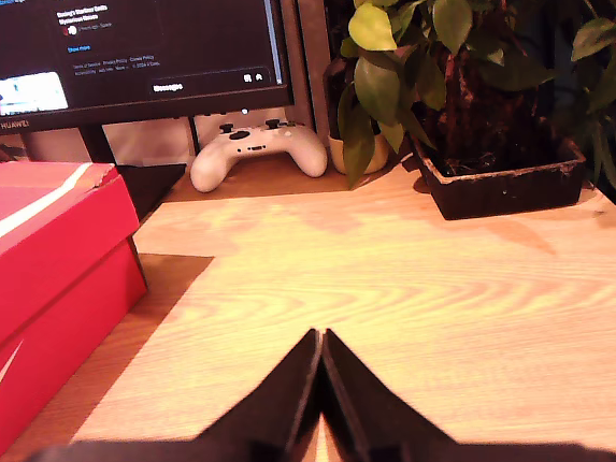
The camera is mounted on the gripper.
How far off is pixel x=54, y=233 from whoever took this picture in inches? Answer in JSON.
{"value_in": 11.9}

How far off is pixel x=3, y=95 from whoever took this picture in inches? Answer in JSON.
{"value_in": 18.7}

How far off is pixel x=238, y=296 from whoever took this picture in inches? Answer in JSON.
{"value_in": 15.3}

How far off is pixel x=514, y=203 from whoever took this picture in inches? Answer in JSON.
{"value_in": 16.8}

How far off is pixel x=183, y=220 from whoever took this picture in inches? Answer in JSON.
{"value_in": 20.3}

How far off is pixel x=363, y=96 from whoever took this picture in inches? Answer in JSON.
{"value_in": 16.2}

